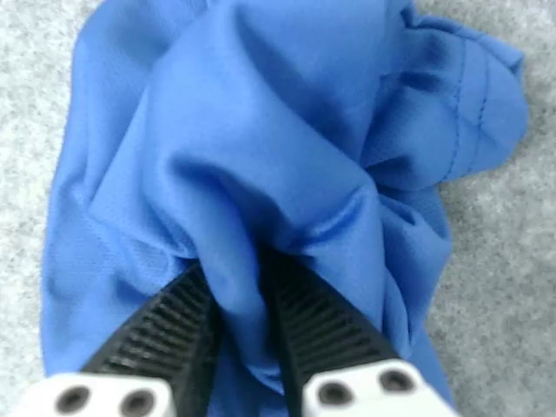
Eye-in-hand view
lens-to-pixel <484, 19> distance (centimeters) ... 11.3
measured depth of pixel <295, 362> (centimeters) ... 8.4
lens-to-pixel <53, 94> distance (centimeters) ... 13.1
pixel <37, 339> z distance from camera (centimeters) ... 14.5
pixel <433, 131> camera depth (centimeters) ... 10.2
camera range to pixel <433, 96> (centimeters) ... 10.2
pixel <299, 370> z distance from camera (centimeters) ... 8.3
